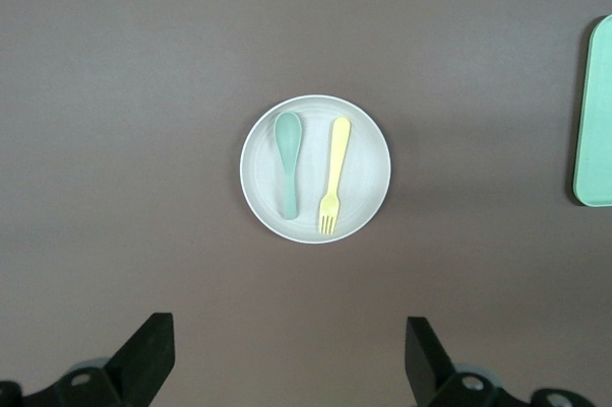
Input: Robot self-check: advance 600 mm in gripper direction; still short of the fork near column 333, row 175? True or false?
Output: False.
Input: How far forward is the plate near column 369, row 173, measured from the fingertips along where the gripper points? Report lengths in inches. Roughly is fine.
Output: Roughly 15 in.
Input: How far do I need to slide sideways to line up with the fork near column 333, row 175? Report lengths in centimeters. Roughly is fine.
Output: 4 cm right, approximately.
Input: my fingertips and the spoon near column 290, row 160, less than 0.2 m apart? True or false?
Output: False.
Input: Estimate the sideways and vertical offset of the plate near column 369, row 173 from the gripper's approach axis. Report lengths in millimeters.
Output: Shift 85 mm right and 52 mm up.
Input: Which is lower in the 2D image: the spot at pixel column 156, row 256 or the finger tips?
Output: In the 2D image, the finger tips appear lower than the spot at pixel column 156, row 256.
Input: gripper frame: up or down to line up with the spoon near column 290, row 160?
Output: It's up.
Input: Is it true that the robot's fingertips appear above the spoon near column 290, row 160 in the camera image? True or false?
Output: False.
